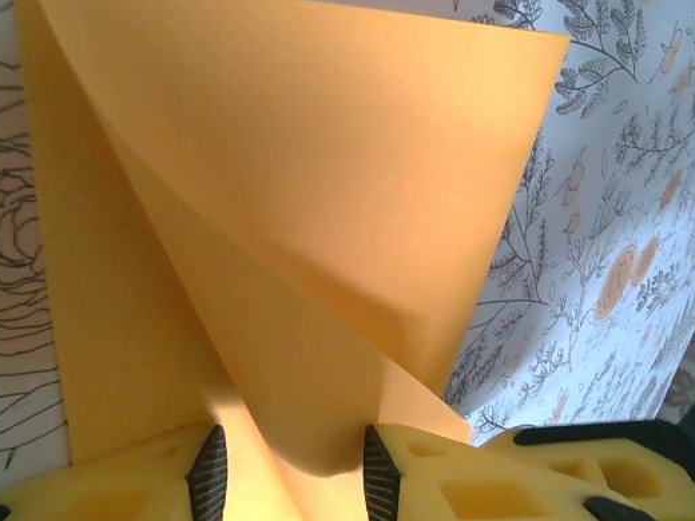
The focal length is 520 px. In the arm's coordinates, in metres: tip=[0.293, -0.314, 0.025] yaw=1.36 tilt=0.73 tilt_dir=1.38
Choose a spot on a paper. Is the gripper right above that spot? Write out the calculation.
Paper: pixel (251, 158)
Going straight down, the gripper lands at: (284, 437)
Offset right in the picture ≈ -0.002 m
Offset up in the picture ≈ 0.052 m
Picture right, in the arm's axes = (cos(yaw), sin(yaw)) = (cos(1.36), sin(1.36)) = (0.209, 0.978)
Picture up, in the arm's axes = (-sin(yaw), cos(yaw)) = (-0.978, 0.209)
Move = offset right × picture right + offset up × picture up = -0.002 × (0.209, 0.978) + 0.052 × (-0.978, 0.209) = (-0.051, 0.009) m
Goal = tip + move = (0.293, -0.314) + (-0.051, 0.009) = (0.242, -0.305) m
Distance to move = √((-0.051)² + 0.009²) = 0.052 m
Lined up (within 0.02 m)? 0.052 ≥ 0.02, so no
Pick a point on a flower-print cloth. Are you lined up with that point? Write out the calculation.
Flower-print cloth: pixel (591, 307)
Going straight down, the gripper lands at: (284, 437)
Offset right in the picture ≈ 0.185 m
Offset up in the picture ≈ -0.050 m (as if seen from straight overhead; perspective puts the point's pixel above the landing spot)
Picture right, in the arm's axes = (cos(yaw), sin(yaw)) = (cos(1.36), sin(1.36)) = (0.209, 0.978)
Picture up, in the arm's axes = (-sin(yaw), cos(yaw)) = (-0.978, 0.209)
Move = offset right × picture right + offset up × picture up = 0.185 × (0.209, 0.978) + (-0.050) × (-0.978, 0.209) = (0.088, 0.170) m
Goal = tip + move = (0.293, -0.314) + (0.088, 0.170) = (0.381, -0.144) m
Distance to move = √(0.088² + 0.170²) = 0.191 m
Lined up (within 0.02 m)? 0.191 ≥ 0.02, so no
